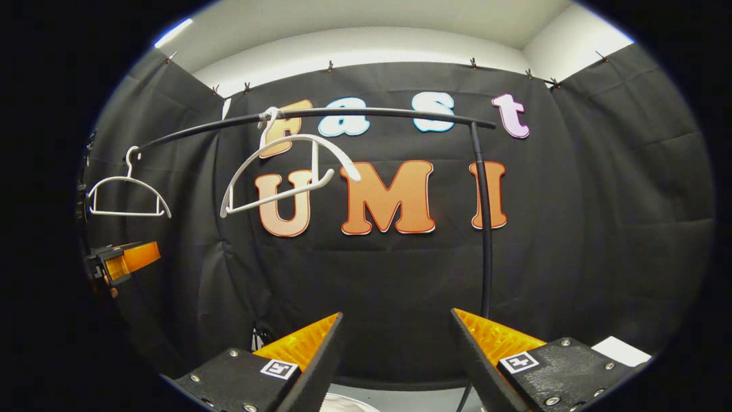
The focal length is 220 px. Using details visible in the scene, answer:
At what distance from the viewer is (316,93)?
103.2 cm

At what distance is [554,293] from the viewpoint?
0.673m

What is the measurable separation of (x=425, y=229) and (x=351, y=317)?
0.548 m

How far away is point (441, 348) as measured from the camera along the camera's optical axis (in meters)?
0.766

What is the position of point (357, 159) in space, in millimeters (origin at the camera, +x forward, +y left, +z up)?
(892, 40, 224)

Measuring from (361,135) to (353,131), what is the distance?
47mm

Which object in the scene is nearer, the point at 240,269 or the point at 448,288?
the point at 448,288

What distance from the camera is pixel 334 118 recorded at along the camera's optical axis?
97.0 centimetres

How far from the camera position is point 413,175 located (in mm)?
833

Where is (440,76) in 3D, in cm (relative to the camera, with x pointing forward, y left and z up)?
(93.8, -38.1, 82.5)

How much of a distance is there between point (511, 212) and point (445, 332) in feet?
2.262

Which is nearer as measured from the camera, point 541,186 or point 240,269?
point 541,186

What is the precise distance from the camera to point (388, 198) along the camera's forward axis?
0.834 m

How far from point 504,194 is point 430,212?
0.354m

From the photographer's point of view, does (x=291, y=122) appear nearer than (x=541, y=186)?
No

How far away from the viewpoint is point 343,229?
84.9 centimetres

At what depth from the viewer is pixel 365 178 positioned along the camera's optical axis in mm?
857

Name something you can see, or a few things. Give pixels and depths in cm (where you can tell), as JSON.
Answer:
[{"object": "rail", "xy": [362, 113], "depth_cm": 37.4}, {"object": "grey floor", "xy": [417, 400]}]
